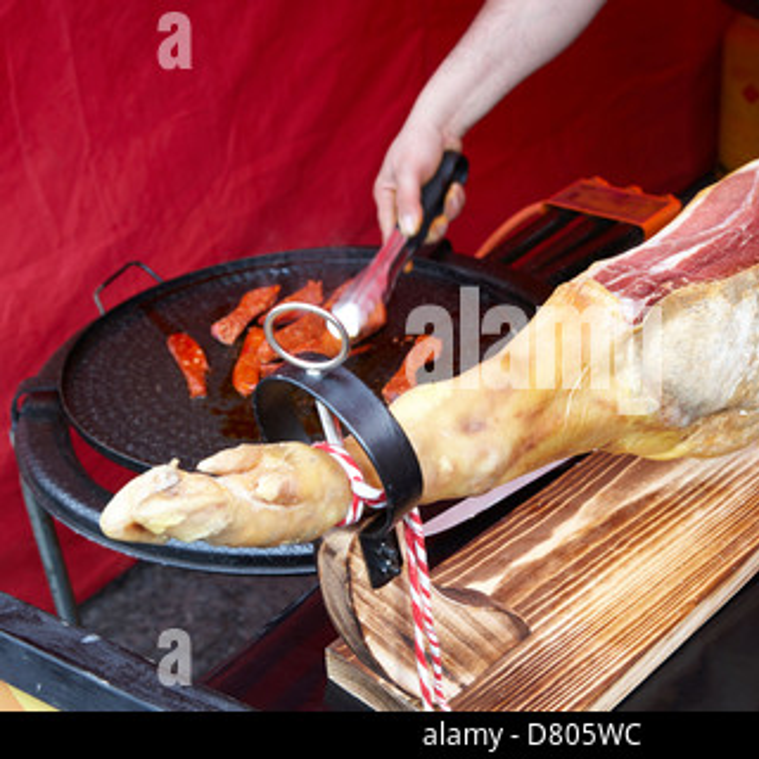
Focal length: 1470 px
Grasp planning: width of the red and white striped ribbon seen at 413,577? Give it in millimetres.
16 mm.
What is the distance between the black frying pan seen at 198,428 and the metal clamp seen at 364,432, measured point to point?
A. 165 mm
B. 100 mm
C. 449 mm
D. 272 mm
C
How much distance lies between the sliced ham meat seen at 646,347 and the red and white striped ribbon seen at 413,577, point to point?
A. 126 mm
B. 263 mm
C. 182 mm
B
